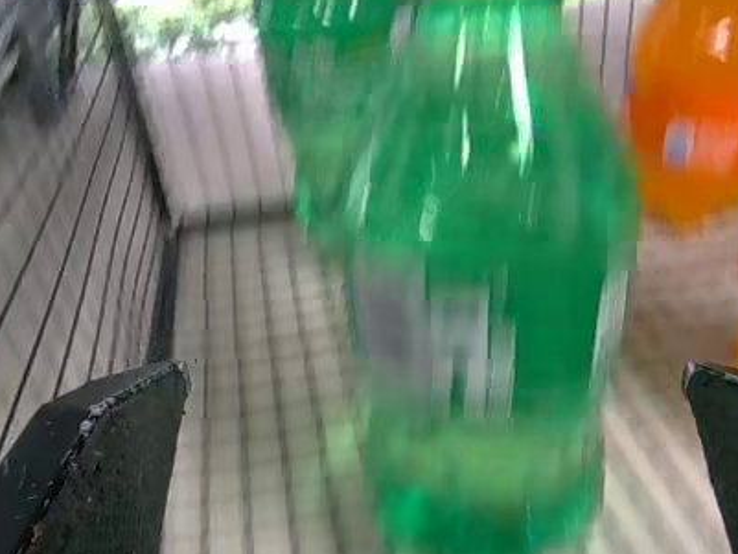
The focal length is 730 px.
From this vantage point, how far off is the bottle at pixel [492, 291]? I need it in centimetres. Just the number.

13.0

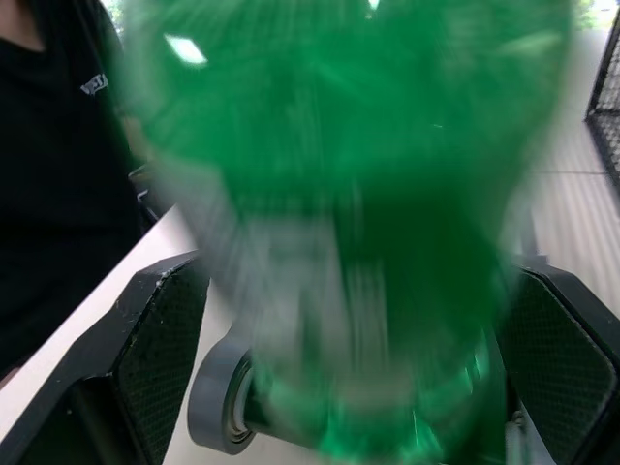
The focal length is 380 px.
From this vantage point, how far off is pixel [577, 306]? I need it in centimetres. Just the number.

6.7

